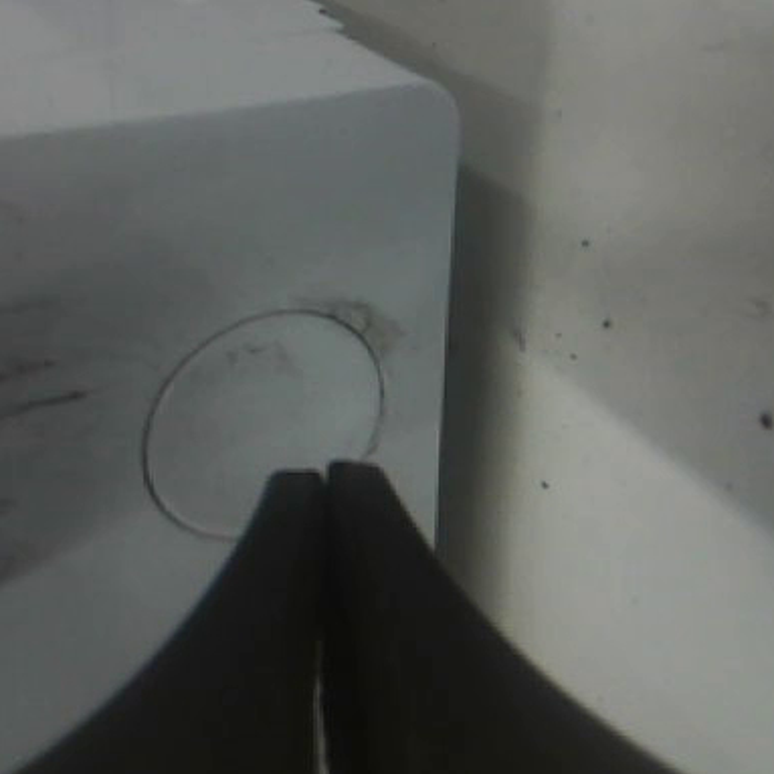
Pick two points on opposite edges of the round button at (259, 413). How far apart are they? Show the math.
Actual span ≈ 3.6 cm
Edges: (147, 484), (367, 347)
Span in pixels = √((367 − 147)² + (484 − 347)²) = 259 px
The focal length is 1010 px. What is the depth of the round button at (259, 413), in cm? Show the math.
Depth = focal length × actual span / span in pixels = 1010 × 3.6 / 259 = 14.0 cm
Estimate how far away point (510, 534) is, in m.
0.17
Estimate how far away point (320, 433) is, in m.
0.15
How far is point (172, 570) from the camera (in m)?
0.14
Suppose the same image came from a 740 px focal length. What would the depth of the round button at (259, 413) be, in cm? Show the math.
Depth = focal length × actual span / span in pixels = 740 × 3.6 / 259 = 10.3 cm
